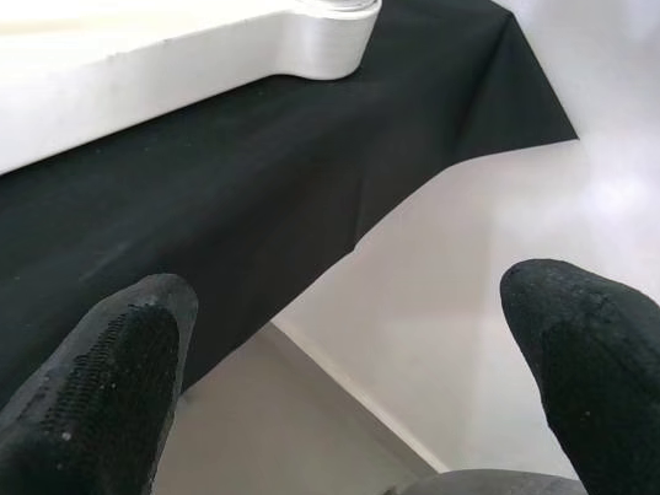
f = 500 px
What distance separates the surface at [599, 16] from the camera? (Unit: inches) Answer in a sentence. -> The surface at [599, 16] lies at roughly 13.6 inches from the camera.
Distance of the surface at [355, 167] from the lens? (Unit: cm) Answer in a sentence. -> In camera coordinates, the surface at [355, 167] has a depth of 28.1 centimeters.
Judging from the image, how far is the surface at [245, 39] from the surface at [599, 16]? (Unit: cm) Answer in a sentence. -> The direct distance between the surface at [245, 39] and the surface at [599, 16] works out to 26.4 centimeters.
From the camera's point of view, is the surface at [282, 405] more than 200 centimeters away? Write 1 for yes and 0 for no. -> 0
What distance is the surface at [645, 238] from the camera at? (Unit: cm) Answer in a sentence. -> Along the camera's viewing axis, the surface at [645, 238] is 42.1 centimeters out.
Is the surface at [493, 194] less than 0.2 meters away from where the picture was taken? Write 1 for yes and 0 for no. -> 0
